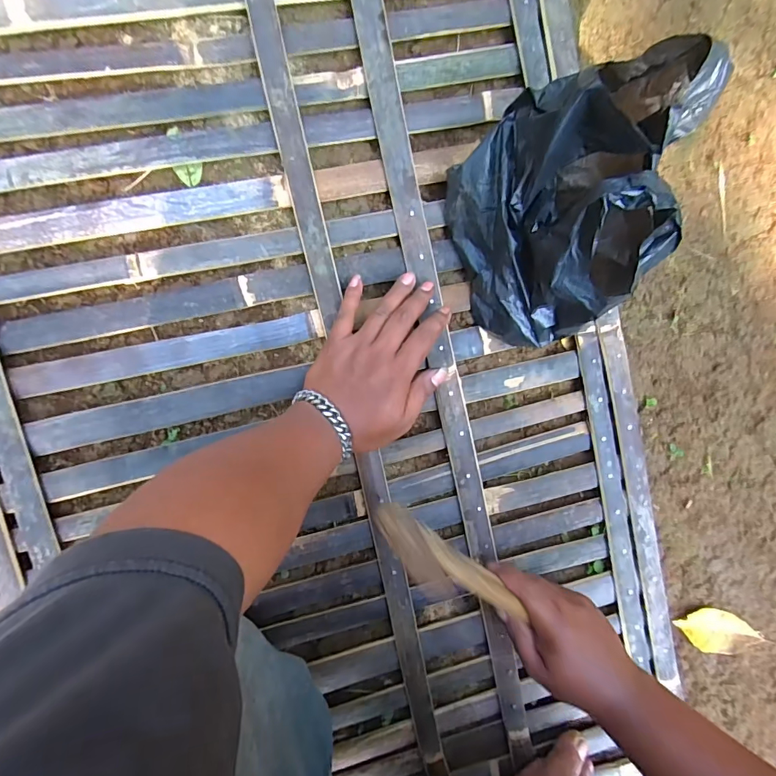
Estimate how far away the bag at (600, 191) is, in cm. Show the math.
Endpoints: (469, 302), (726, 45)
True size: about 29.8 cm
Size in the image = sqrt((726 - 469)^2 + (302 - 45)^2) = 363 px
Focal length: about 430 px
Distance = focal length * true size / size in the image = 430 * 29.8 / 363 = 35.3 cm
